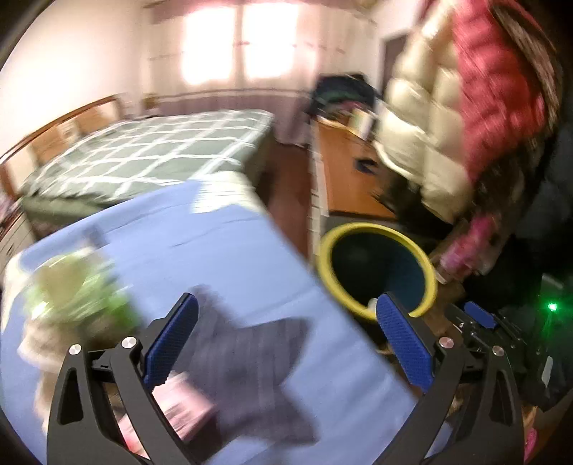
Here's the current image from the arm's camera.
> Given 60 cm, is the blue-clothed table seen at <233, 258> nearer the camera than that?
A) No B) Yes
B
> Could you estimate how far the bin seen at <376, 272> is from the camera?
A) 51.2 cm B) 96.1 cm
A
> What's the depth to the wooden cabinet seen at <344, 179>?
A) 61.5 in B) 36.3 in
B
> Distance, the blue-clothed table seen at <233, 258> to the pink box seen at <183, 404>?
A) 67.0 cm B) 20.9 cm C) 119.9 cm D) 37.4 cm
B
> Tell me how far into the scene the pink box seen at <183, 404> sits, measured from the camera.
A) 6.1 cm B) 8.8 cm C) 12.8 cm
C
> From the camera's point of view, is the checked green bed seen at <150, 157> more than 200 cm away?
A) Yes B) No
B
